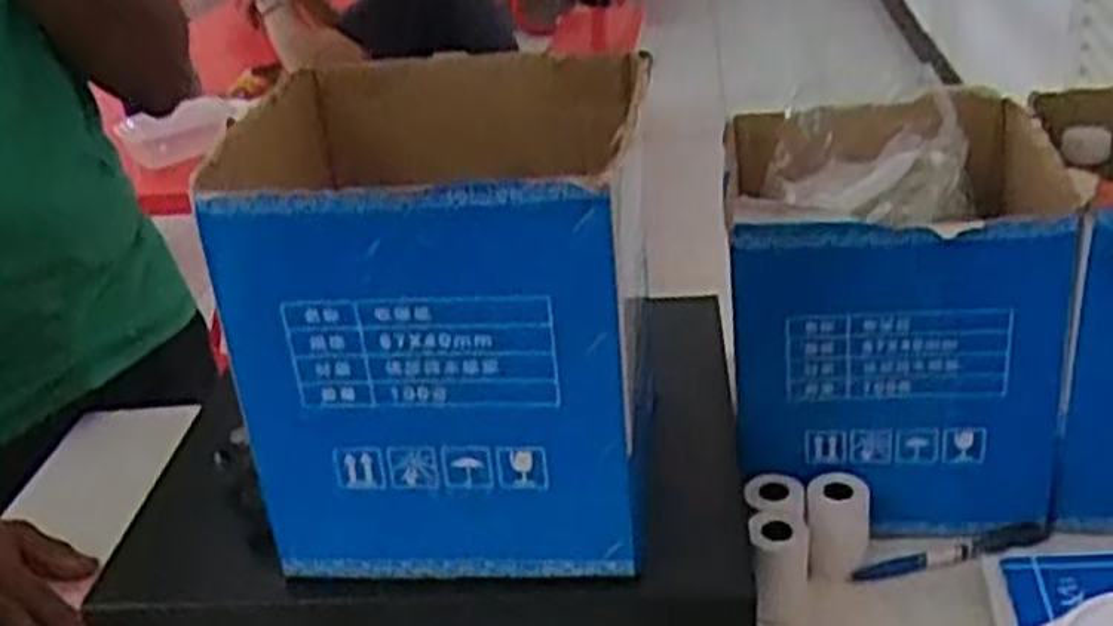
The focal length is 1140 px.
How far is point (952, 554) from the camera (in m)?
0.691
